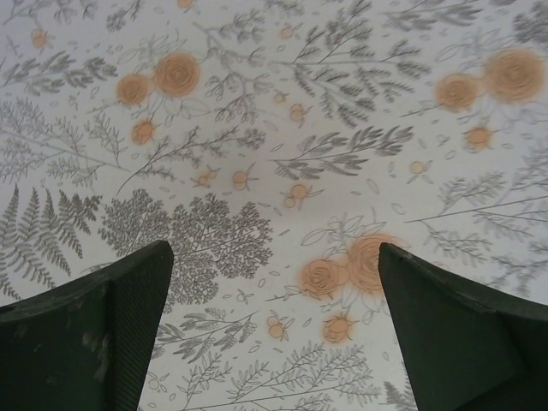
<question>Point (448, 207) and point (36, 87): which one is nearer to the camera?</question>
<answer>point (448, 207)</answer>
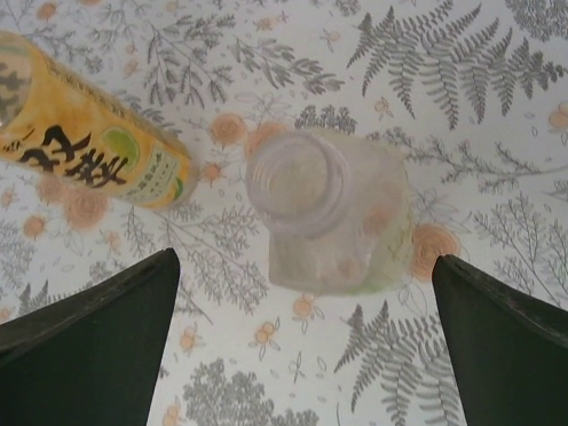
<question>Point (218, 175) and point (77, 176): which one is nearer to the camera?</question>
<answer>point (77, 176)</answer>
